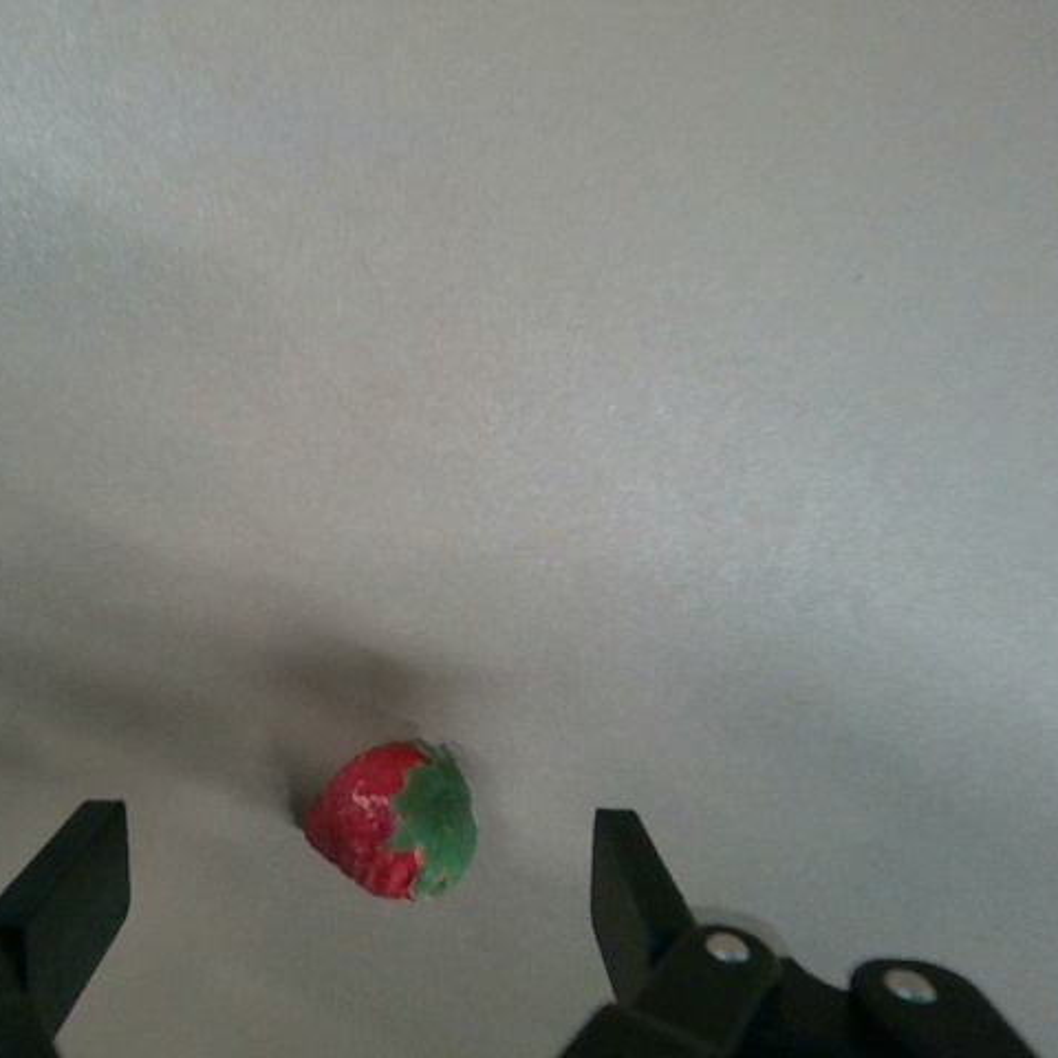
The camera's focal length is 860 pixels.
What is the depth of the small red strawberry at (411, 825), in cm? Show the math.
Real size ~ 3.1 cm
Opposite edges: (344, 769), (464, 869)
Size in the image = sqrt((464 - 344)**2 + (869 - 769)**2) = 156 px
Depth = focal length * real size / size in the image = 860 * 3.1 / 156 = 17.1 cm
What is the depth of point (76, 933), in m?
0.13
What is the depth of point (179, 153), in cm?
16.4
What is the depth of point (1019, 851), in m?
0.21
